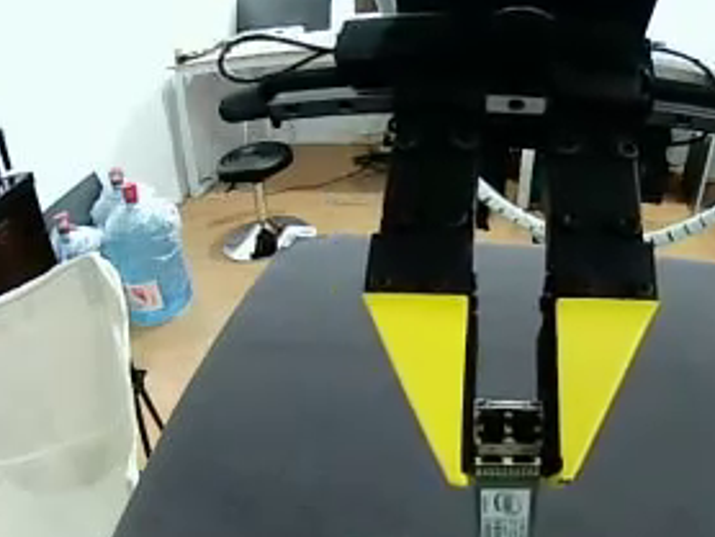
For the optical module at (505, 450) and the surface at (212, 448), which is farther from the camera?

surface at (212, 448)

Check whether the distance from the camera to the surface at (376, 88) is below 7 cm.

No.

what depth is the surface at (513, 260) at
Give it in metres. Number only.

0.546

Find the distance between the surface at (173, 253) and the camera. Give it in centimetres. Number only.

188.4

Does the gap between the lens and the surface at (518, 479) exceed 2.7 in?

Yes.

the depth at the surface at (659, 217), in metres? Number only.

2.208

